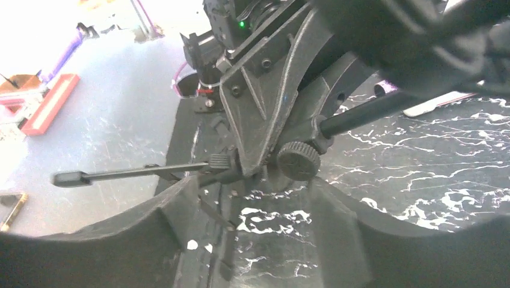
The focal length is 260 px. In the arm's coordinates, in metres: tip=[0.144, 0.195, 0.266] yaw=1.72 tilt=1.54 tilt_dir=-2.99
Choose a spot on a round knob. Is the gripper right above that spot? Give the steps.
Round knob: at (298, 158)
Going straight down, the gripper lands at: (252, 179)
Offset right in the picture ≈ 0.026 m
Offset up in the picture ≈ 0.001 m
Picture right, in the arm's axes = (cos(yaw), sin(yaw)) = (cos(1.72), sin(1.72)) = (-0.149, 0.989)
Picture up, in the arm's axes = (-sin(yaw), cos(yaw)) = (-0.989, -0.149)
Move = offset right · picture right + offset up · picture up = 0.026 · (-0.149, 0.989) + 0.001 · (-0.989, -0.149) = (-0.005, 0.026) m
Target = tip + move = (0.144, 0.195) + (-0.005, 0.026) = (0.139, 0.221) m
Length of the move = √((-0.005)² + 0.026²) = 0.026 m
Lined up (within 0.02 m)? 0.026 ≥ 0.02, so no
